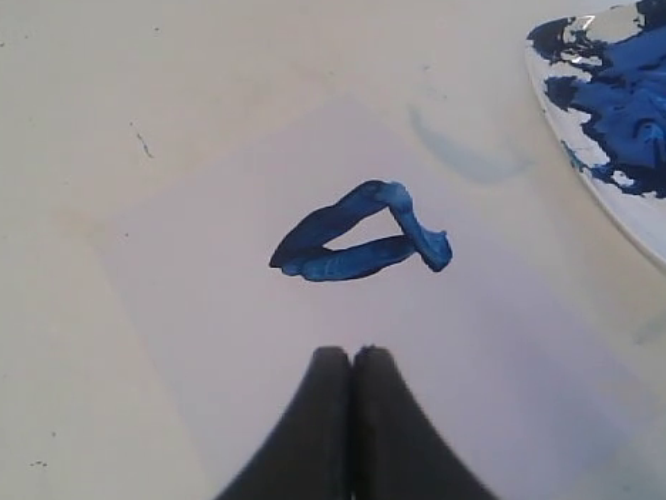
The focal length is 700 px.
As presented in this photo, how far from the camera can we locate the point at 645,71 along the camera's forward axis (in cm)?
47.4

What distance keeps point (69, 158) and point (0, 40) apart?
0.172m

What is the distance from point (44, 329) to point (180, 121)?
17.4 cm

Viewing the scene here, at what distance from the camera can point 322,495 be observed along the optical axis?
0.076 meters

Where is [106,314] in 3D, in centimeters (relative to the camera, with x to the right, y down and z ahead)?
(-13.4, 3.7, 41.9)

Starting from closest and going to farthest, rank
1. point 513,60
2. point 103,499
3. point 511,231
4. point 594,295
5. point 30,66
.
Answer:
point 103,499
point 594,295
point 511,231
point 513,60
point 30,66

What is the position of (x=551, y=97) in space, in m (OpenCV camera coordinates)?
(0.147, -0.103, 0.467)

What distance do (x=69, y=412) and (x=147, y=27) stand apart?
1.088 ft

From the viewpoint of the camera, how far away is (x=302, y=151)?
18.80 inches

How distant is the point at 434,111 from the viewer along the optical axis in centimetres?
48.8

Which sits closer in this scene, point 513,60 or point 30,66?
point 513,60

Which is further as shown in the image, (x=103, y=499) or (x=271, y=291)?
(x=271, y=291)

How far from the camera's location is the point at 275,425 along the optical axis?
368 millimetres

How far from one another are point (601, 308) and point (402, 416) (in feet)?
1.065

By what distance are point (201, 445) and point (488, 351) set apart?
15.8cm

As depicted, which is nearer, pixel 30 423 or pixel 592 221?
pixel 30 423

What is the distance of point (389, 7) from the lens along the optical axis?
0.560 metres

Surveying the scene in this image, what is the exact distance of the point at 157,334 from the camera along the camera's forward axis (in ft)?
1.338

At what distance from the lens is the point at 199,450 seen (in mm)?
366

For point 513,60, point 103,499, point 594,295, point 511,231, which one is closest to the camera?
point 103,499

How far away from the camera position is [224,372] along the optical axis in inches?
15.33

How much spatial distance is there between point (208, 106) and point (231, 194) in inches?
3.52

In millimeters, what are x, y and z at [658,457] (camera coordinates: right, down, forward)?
(154, 98, 338)
